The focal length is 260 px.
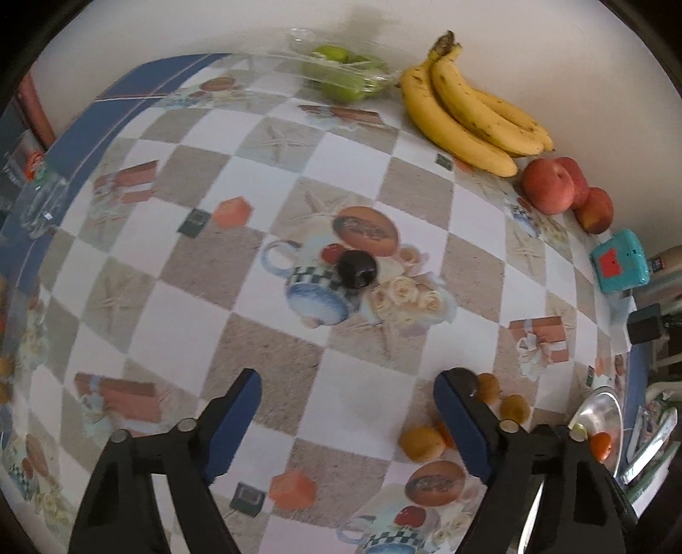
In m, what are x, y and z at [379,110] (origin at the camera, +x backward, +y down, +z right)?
(-0.250, -0.226, 0.040)

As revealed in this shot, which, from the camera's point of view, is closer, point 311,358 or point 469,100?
point 311,358

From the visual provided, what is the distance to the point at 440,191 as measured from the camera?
22.0 cm

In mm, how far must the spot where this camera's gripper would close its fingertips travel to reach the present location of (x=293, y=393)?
47

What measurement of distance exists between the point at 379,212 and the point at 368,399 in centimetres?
14.1

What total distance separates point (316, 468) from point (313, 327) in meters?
0.095

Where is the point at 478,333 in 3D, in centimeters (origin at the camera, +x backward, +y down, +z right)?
(-19.0, 2.7, 10.6)

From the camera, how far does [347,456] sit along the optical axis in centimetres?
14.9

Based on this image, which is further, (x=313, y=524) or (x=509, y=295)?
(x=509, y=295)

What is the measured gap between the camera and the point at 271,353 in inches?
6.31

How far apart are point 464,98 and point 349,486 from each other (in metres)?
0.360

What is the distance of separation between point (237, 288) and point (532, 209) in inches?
13.10

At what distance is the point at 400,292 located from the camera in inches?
7.36

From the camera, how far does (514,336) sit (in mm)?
196

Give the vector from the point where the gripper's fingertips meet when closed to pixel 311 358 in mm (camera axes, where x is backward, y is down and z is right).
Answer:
(-33, 3, -22)

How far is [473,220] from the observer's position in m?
0.219

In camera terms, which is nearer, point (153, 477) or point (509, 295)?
point (153, 477)

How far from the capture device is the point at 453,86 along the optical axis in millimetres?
189

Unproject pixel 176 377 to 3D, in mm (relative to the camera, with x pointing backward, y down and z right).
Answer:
(-143, 52, -112)

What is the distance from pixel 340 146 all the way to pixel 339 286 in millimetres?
138

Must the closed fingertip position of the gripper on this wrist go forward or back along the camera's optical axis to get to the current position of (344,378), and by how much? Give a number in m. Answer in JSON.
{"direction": "forward", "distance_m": 0.034}

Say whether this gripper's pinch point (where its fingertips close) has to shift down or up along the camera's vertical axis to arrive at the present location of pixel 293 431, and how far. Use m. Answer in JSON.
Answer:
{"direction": "down", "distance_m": 0.048}

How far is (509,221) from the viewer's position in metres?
0.231

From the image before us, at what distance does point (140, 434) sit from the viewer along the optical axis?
0.123 metres

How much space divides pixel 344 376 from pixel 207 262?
12.4cm
